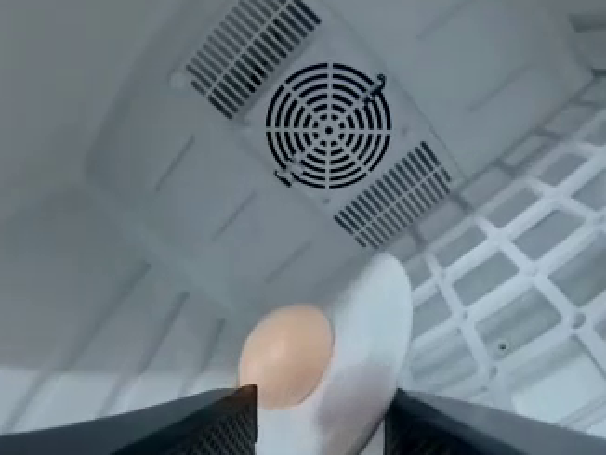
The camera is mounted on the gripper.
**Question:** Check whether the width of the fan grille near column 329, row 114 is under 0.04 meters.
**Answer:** No.

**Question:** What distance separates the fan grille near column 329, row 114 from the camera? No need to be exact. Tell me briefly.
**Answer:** The z-distance from the camera to the fan grille near column 329, row 114 is 0.17 meters.

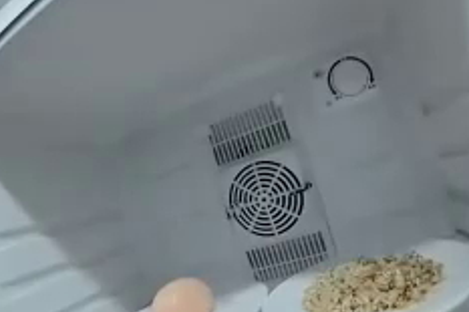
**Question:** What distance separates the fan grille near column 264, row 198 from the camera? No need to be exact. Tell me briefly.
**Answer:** The z-distance from the camera to the fan grille near column 264, row 198 is 0.33 meters.

